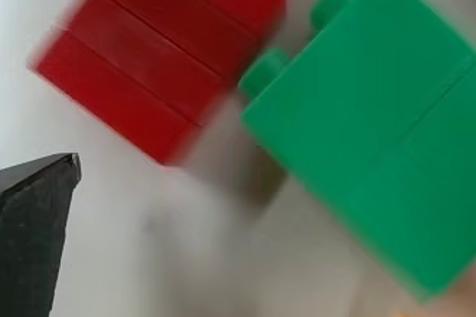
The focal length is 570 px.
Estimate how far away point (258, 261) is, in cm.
11.7
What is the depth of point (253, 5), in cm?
10.3
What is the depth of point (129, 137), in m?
0.102
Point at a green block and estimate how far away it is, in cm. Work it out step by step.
Location: (421, 147)
Opposite edges: (325, 202), (473, 50)
Size in the image = √((473 − 325)² + (202 − 50)²) = 212 px
Real size ≈ 3.0 cm
Depth = focal length × real size ÷ size in the image = 570 × 3.0 ÷ 212 = 8.1 cm
